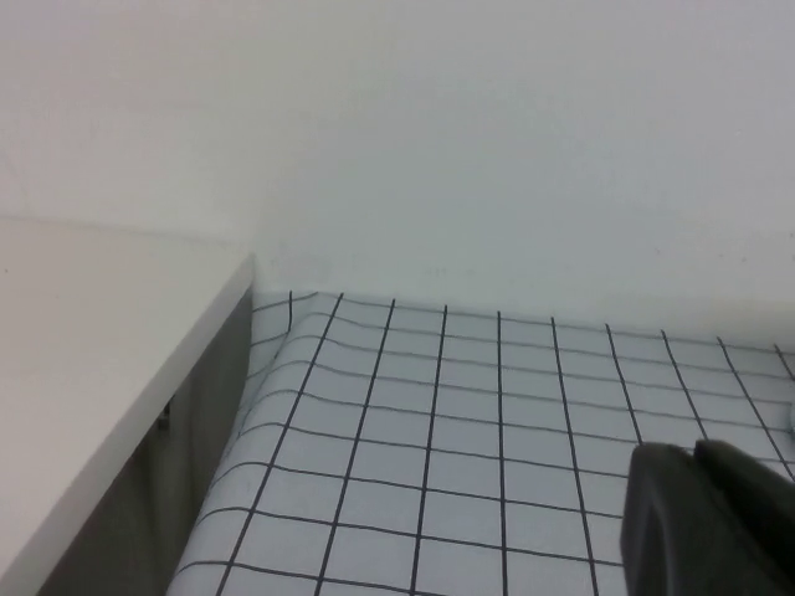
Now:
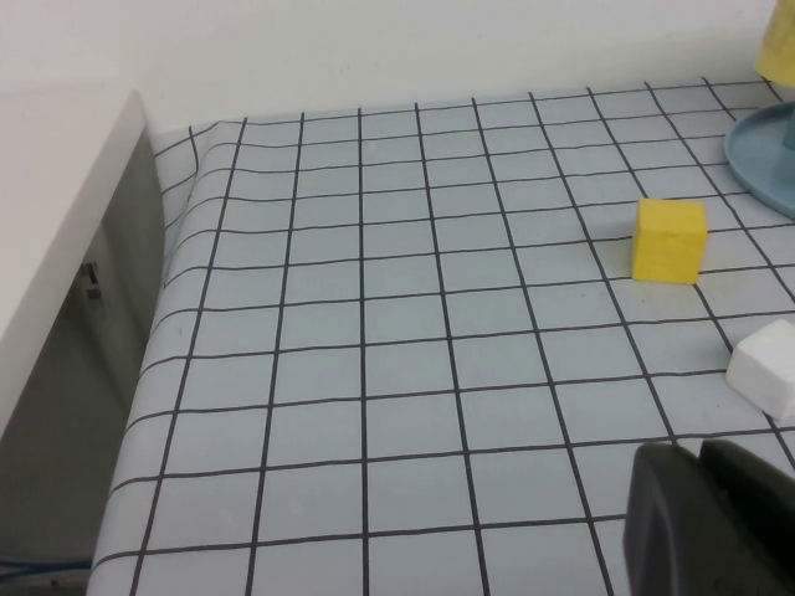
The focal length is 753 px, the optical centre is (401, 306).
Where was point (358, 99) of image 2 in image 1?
[447, 298]
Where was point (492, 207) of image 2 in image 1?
[559, 425]
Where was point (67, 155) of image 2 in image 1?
[183, 298]
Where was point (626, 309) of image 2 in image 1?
hidden
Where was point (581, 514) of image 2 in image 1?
out of view
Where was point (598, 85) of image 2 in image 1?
[672, 330]
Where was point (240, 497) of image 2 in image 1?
out of view
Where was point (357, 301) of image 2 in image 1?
[418, 489]
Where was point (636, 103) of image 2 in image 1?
[708, 355]
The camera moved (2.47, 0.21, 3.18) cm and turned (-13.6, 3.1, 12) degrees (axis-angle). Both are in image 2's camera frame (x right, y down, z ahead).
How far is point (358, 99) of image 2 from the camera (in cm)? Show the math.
Same point in image 1: (447, 298)
Lens distortion: small
Corrected for the turn = (447, 298) rotated by (13.6, -3.1, -12) degrees = (385, 111)
Parallax in x = 385 - 358 = 27 px
Pixels from centre = 385 - 401 = -16 px
Depth = (focal length * move right - pixels from centre * move ahead) / parallax = (753 * 2.47 - (-16) * 3.18) / 27 = (1859.91 - (-50.88)) / 27 = 1910.79 / 27 = 70.8 cm
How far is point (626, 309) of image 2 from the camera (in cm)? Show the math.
Same point in image 1: hidden, so can't triangulate
Estimated depth ≈ 46.2 cm
